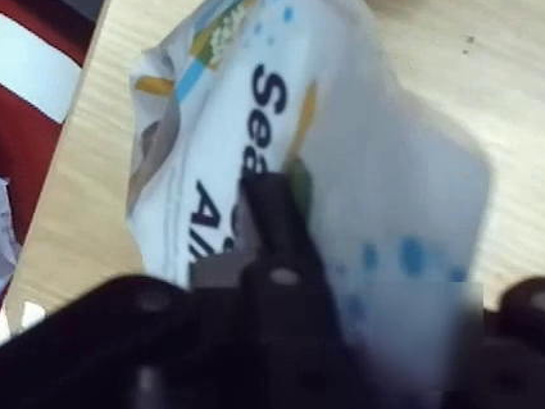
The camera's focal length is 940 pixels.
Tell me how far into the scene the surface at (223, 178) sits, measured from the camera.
about 17.8 centimeters
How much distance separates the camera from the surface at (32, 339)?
about 11.0 centimeters
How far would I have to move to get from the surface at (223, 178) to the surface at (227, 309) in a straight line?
about 5.1 centimeters
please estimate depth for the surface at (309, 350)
about 10.7 centimeters
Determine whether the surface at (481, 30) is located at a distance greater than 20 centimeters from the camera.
yes
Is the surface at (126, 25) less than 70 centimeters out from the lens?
yes
